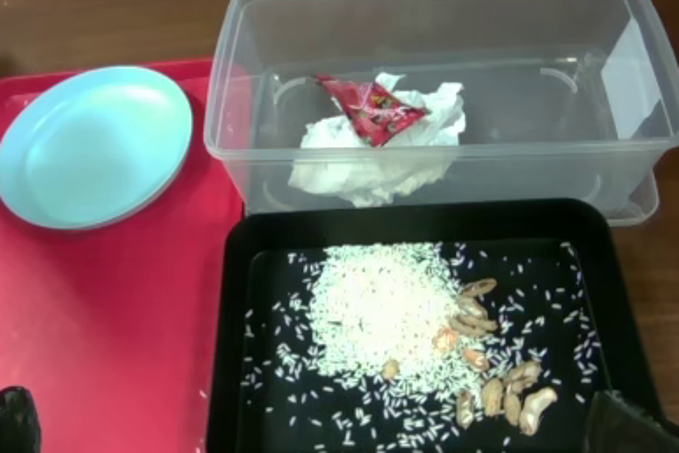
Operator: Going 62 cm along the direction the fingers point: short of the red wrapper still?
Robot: Nope
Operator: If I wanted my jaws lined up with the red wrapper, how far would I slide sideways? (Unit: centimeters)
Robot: Right: 5 cm
